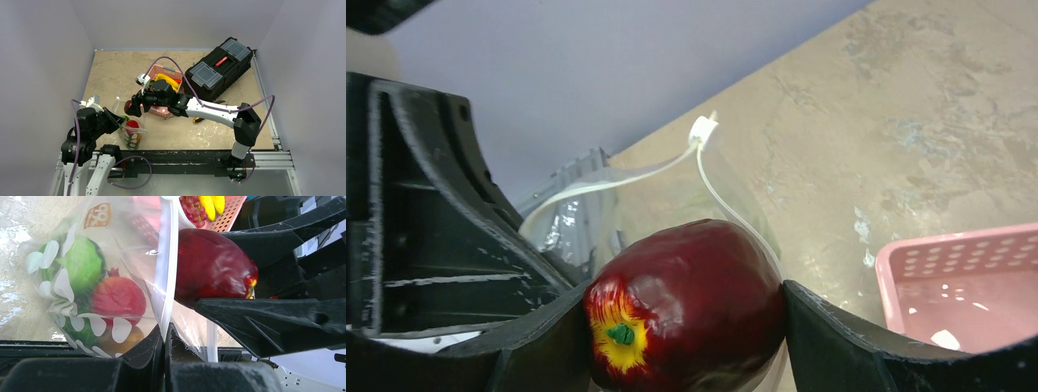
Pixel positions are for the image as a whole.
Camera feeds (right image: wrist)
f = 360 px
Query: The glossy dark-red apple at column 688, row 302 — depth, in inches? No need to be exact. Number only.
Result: 4
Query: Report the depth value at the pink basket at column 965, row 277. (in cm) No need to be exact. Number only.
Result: 30
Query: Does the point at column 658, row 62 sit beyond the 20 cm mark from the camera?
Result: yes
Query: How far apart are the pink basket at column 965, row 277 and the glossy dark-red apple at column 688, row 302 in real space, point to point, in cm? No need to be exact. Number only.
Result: 31
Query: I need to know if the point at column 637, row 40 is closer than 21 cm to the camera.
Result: no
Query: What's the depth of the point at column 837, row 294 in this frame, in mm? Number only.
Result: 341
